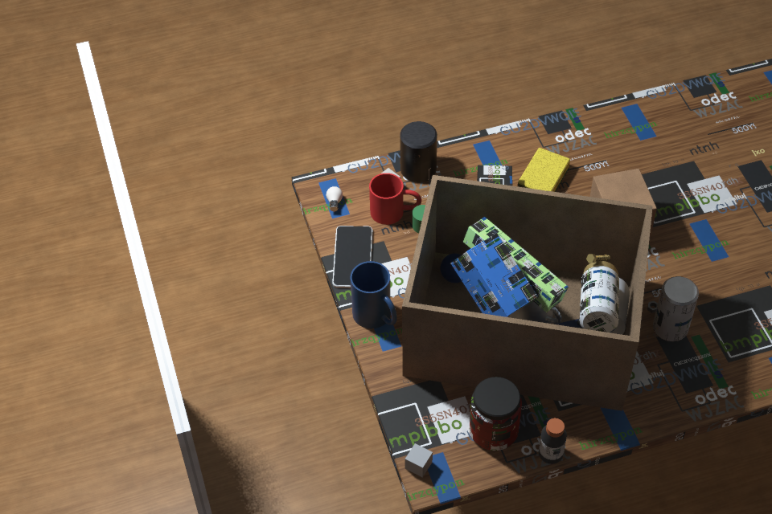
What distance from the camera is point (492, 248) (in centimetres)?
233.8

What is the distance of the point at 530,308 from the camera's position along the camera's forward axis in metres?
2.42

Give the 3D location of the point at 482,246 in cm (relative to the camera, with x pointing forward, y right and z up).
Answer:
(233.3, 16.7, 1.7)

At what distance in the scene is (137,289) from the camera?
11.339 feet

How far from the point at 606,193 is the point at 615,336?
0.43 metres

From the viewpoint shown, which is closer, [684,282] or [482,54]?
[684,282]

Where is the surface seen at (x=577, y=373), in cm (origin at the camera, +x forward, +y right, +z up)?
(234.9, 33.4, -20.4)

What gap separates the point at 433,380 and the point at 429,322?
18.3 centimetres

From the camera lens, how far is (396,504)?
3.07 metres

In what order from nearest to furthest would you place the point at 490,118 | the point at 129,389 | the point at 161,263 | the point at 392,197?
the point at 392,197 → the point at 129,389 → the point at 161,263 → the point at 490,118

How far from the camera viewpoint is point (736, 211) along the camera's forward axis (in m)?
2.69

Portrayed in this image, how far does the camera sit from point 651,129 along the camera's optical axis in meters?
2.83

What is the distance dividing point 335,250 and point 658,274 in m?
0.62

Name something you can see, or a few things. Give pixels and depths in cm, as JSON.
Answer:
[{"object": "block", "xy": [418, 460], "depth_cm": 232.0}, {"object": "sponge", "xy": [544, 171], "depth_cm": 272.3}]

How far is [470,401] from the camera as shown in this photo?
2431 millimetres

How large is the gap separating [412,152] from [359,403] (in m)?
0.81

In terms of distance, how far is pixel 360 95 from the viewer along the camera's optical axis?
12.684 ft

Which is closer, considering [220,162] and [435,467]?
[435,467]
